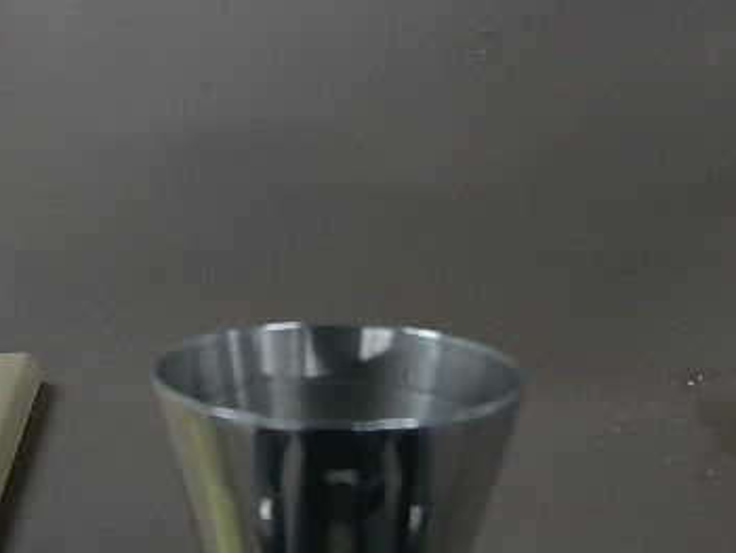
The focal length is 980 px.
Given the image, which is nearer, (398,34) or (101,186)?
(101,186)

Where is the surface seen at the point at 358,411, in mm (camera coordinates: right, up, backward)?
(-1, -19, -138)

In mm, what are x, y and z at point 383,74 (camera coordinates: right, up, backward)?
(9, 113, -547)

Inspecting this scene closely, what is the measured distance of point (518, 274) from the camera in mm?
415

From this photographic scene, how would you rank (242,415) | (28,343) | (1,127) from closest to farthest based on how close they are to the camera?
(242,415) → (28,343) → (1,127)

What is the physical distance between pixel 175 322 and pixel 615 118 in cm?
23.9

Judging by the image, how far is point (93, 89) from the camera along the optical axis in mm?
566

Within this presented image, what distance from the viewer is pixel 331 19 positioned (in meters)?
0.60

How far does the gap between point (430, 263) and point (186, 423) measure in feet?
1.04

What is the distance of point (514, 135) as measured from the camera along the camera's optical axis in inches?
19.27

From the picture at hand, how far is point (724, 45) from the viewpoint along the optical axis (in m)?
0.54

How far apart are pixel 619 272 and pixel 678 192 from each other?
6.1cm

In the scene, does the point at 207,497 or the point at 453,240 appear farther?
the point at 453,240

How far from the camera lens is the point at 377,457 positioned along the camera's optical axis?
0.348ft

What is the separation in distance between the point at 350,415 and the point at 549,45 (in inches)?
17.82

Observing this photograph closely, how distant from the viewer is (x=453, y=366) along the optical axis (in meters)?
0.13

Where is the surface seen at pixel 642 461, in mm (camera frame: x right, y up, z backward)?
(90, -61, -342)

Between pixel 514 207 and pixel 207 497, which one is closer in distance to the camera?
pixel 207 497

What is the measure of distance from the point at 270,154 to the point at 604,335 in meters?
0.20

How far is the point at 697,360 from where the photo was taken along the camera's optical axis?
37.4 centimetres

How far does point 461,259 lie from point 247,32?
0.836ft

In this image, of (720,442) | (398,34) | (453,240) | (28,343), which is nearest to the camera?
(720,442)

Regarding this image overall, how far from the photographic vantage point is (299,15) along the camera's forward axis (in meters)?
0.61
